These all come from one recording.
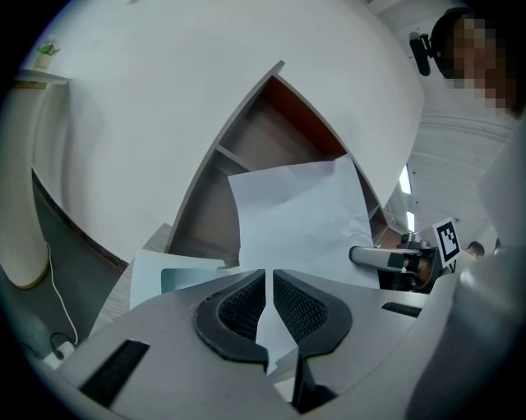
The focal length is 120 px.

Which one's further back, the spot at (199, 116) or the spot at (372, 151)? The spot at (372, 151).
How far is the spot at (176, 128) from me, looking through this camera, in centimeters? About 29.6 centimetres.
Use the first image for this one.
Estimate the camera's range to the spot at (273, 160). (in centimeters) About 40.1 centimetres.
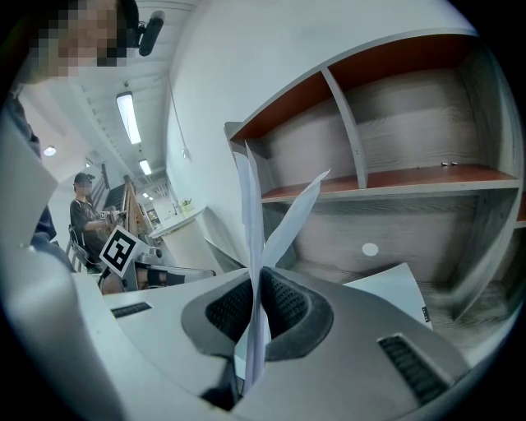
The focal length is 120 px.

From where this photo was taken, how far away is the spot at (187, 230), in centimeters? About 78.5 centimetres.
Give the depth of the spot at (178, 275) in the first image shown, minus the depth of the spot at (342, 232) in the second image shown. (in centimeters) -10.2 centimetres.
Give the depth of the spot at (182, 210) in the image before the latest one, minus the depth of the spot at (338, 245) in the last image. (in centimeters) -11.0 centimetres.
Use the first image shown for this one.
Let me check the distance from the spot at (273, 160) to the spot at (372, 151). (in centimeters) About 54.3 centimetres.
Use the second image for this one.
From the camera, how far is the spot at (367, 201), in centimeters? About 26.4 centimetres.
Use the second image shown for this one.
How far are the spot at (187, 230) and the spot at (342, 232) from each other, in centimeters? About 89.4 centimetres.
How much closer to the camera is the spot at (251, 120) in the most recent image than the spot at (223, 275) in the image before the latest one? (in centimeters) 10.5 centimetres.
